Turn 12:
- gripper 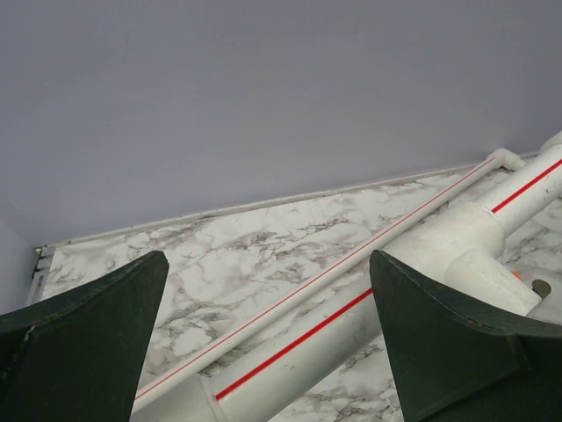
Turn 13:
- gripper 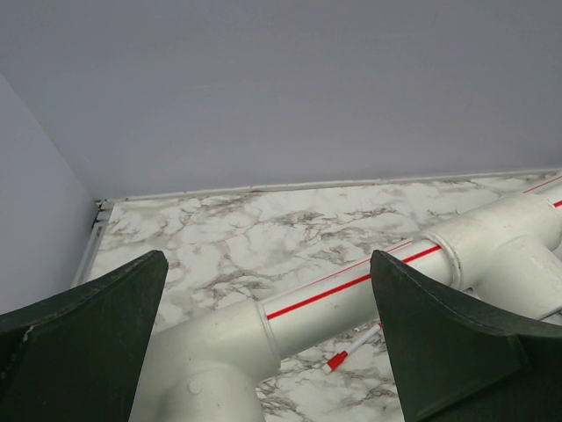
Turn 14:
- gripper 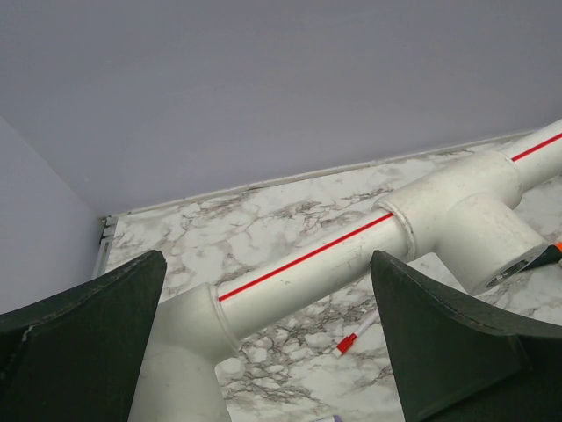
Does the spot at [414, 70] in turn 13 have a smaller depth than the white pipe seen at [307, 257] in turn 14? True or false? false
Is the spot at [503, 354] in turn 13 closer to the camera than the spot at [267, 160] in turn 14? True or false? true
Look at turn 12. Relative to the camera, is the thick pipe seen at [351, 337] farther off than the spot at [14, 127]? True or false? false
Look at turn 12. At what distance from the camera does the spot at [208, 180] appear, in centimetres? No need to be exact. about 65cm
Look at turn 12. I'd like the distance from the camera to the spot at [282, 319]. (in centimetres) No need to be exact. about 55cm
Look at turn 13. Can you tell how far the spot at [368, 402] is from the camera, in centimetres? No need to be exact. about 46cm
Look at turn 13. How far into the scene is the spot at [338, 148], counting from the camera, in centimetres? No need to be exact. about 66cm
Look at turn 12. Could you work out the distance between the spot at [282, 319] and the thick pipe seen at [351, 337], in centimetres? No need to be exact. about 43cm
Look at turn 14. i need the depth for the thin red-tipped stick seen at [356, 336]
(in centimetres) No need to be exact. about 50cm
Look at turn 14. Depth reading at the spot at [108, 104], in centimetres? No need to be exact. about 57cm
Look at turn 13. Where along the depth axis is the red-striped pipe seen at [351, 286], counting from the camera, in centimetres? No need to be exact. about 14cm
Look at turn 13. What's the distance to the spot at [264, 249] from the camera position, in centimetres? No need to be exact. about 63cm
